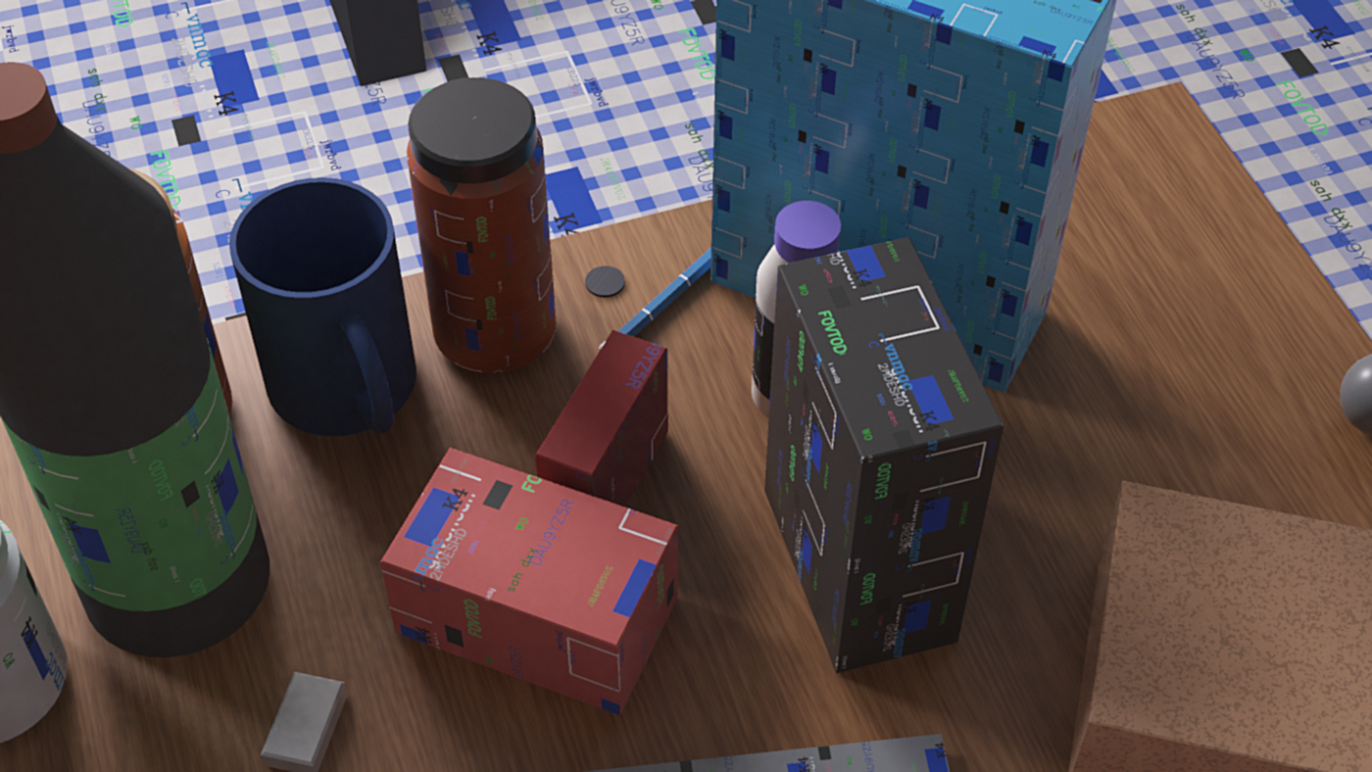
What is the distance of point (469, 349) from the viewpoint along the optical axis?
997 millimetres

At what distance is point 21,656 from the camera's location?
851 millimetres

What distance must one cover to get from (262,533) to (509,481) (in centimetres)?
12.4

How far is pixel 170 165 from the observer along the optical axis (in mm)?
2353

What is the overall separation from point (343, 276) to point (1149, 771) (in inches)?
18.19

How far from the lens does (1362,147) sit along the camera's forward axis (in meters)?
2.380

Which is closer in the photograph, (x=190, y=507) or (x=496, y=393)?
(x=190, y=507)

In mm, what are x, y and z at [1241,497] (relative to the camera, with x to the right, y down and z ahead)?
(272, 54, 971)

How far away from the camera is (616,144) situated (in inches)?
93.60

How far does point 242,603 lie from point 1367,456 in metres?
0.552

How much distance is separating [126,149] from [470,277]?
1541 millimetres

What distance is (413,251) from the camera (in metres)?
2.268

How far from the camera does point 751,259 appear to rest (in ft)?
3.371

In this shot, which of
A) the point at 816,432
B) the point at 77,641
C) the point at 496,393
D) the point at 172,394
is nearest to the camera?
the point at 172,394

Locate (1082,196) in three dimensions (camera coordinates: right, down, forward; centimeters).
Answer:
(21.9, -10.5, 109.8)

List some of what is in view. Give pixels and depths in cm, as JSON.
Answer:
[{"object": "jar", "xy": [482, 223], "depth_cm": 92.4}]

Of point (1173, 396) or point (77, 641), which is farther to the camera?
point (1173, 396)

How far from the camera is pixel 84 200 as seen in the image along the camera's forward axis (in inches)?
28.43
